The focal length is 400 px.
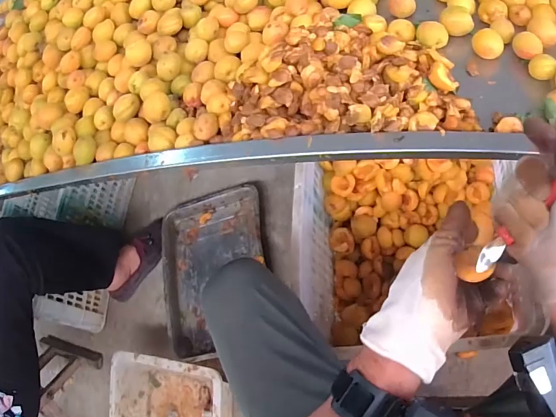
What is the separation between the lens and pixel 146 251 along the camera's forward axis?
3.308 ft

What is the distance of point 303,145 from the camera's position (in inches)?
17.64

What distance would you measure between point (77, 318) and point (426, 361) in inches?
38.85

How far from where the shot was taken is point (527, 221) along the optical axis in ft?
0.820

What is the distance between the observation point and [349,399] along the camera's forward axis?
0.261 m

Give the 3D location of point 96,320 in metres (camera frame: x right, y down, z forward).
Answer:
(-0.550, 0.286, 1.030)

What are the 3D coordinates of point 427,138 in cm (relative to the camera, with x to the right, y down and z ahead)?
(15.5, -7.7, 39.7)

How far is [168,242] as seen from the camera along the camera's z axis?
102.2cm

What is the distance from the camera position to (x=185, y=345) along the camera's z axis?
91.2 cm

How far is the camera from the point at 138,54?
24.50 inches

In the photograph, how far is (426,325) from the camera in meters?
0.262

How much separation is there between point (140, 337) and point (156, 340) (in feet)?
0.207

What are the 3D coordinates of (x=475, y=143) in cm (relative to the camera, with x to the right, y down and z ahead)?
(19.9, -7.2, 37.0)

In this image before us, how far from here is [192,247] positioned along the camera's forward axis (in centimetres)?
103.0
